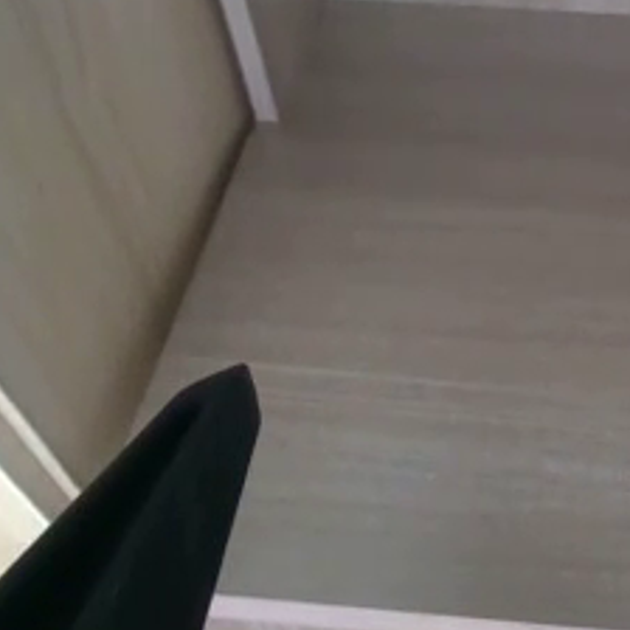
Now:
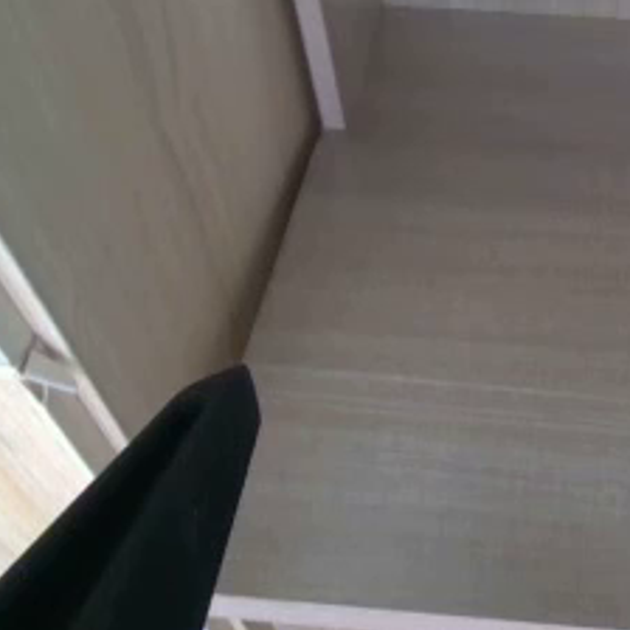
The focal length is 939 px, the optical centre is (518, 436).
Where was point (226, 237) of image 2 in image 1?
[146, 229]
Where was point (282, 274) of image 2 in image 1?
[207, 266]
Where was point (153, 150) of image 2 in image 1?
[57, 141]
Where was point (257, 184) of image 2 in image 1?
[182, 176]
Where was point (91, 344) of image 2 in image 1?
out of view
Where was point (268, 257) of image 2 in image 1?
[197, 249]
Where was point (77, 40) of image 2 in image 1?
out of view
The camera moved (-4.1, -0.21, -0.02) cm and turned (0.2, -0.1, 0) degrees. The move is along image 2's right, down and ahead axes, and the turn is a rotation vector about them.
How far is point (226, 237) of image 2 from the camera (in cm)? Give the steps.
In image 1: (146, 229)
Lens distortion: small
With the camera's turn undone = (146, 229) rotated by (-0.2, 0.1, 0) degrees = (148, 233)
Disparity in x = 148 - 226 = -78 px
Pixels from centre = 148 - 518 = -370 px
Depth = (focal length × move right - pixels from centre × move ahead) / disparity = (939 × (-4.1) - (-370) × (-0.02)) / (-78) = (-3849.9 - 7.4) / (-78) = -3857.3 / (-78) = 49.5 cm
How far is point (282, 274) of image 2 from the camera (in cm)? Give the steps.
In image 1: (207, 266)
Lens distortion: small
With the camera's turn undone = (207, 266) rotated by (-0.2, 0.1, 0) degrees = (209, 269)
Disparity in x = 209 - 282 = -73 px
Pixels from centre = 209 - 518 = -309 px
Depth = (focal length × move right - pixels from centre × move ahead) / disparity = (939 × (-4.1) - (-309) × (-0.02)) / (-73) = (-3849.9 - 6.18) / (-73) = -3856.08 / (-73) = 52.8 cm
